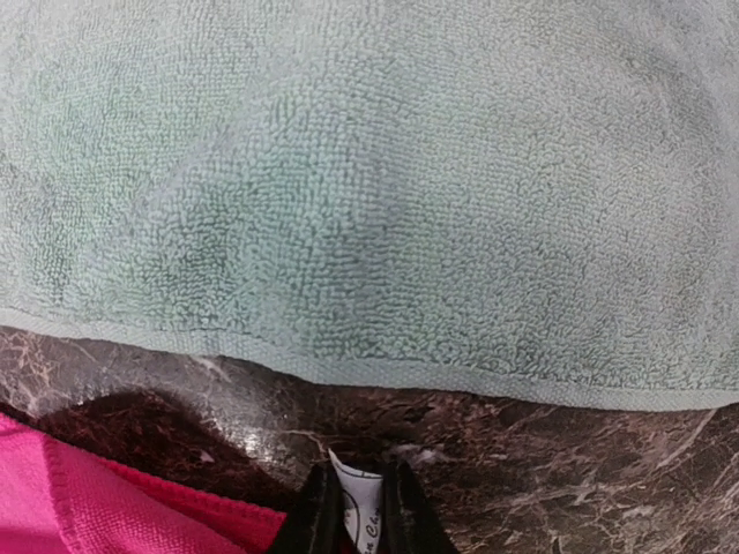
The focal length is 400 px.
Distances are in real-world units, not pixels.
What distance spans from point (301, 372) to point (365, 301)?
0.071ft

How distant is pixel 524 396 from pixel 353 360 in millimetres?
44

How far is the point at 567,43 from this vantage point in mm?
77

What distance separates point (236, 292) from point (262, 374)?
2.2 cm

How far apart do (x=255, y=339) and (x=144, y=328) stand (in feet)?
0.100

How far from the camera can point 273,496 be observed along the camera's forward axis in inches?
3.82

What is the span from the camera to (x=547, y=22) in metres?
0.077

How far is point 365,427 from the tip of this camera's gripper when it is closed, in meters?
0.015

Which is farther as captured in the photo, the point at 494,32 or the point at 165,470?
the point at 165,470

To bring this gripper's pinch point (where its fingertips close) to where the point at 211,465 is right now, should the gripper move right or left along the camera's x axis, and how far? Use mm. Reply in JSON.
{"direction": "left", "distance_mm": 41}

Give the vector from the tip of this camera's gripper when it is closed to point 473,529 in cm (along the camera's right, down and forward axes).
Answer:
(3.3, 2.1, 0.2)

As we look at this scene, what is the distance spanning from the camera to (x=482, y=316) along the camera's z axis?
0.085m

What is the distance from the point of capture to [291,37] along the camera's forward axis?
79 millimetres

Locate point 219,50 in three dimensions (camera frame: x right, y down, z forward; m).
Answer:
(-0.033, -0.054, 0.080)

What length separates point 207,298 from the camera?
88 millimetres

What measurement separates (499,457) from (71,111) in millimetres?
151

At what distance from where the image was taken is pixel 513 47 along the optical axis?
7.8 centimetres

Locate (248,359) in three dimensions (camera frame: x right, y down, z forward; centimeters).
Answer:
(-2.6, 1.9, 9.1)

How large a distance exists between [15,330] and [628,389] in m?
0.187

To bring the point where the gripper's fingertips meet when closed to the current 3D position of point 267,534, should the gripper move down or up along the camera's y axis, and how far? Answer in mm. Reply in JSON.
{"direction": "down", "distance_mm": 19}

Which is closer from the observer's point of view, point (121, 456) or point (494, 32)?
point (494, 32)

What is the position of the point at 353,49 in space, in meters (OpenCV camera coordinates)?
(-0.001, -0.051, 0.079)

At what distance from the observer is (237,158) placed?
83 mm

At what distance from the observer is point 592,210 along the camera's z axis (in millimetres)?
82
